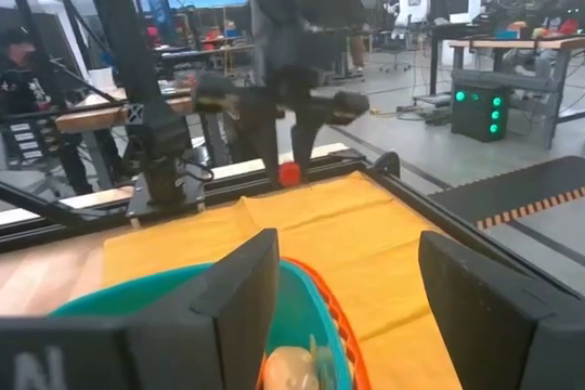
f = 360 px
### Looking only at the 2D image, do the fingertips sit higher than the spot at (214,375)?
Yes.

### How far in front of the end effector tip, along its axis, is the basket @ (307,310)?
12.7 centimetres in the pointing direction.

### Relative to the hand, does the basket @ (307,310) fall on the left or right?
Looks like left.

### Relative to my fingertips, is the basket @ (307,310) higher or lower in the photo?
In the photo, the basket @ (307,310) appears lower than the fingertips.

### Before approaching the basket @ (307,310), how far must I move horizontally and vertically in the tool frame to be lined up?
Go 1.8 centimetres to the left and 12.5 centimetres down.

